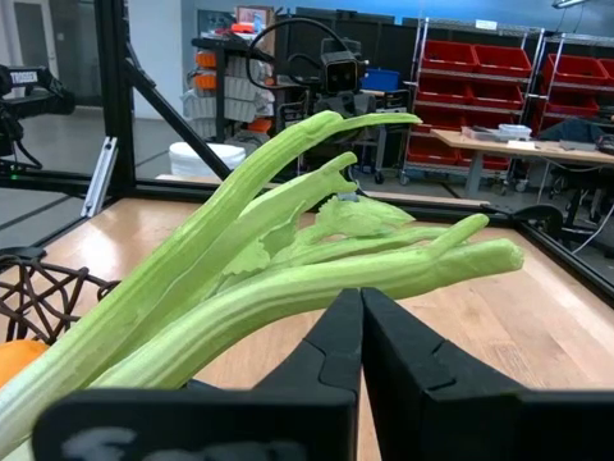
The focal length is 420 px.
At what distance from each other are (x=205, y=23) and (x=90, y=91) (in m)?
1.921

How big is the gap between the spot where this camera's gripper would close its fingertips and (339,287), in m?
0.048

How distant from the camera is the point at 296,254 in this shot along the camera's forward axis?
19.4 cm

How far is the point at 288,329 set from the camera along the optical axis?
401 mm

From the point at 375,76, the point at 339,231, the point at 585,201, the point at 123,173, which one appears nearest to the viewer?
the point at 339,231

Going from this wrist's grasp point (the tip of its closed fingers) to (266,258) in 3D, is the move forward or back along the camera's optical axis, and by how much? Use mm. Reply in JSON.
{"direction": "forward", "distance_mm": 74}

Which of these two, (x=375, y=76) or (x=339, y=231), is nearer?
(x=339, y=231)

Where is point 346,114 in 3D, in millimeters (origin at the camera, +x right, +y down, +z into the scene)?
(53, -155, 554)

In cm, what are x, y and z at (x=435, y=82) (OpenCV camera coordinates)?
(129.2, -148.3, 412.1)

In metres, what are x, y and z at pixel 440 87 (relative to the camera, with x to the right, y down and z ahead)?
(1.346, -1.433, 4.125)

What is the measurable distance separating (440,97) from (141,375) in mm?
4360

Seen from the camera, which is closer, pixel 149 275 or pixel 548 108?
pixel 149 275

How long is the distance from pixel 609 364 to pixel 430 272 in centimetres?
35.5

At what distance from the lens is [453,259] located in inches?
5.91

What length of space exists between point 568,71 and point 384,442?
515.6cm

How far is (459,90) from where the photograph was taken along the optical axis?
4.107 metres

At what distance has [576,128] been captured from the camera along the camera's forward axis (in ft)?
9.724

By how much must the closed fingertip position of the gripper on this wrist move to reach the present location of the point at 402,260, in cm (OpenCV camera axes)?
(2.3, -0.8, 4.6)

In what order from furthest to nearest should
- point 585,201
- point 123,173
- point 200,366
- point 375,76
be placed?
1. point 375,76
2. point 585,201
3. point 123,173
4. point 200,366

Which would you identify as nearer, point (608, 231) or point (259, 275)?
point (259, 275)

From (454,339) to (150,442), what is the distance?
41.2 centimetres

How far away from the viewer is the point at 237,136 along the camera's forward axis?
2.808m

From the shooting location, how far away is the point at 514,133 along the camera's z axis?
259.9cm

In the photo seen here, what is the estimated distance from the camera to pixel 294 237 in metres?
0.200

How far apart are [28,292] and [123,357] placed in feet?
0.469

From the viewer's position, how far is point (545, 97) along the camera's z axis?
4.119m

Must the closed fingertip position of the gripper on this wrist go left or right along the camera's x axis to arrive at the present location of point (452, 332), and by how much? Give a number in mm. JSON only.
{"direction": "right", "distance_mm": 135}
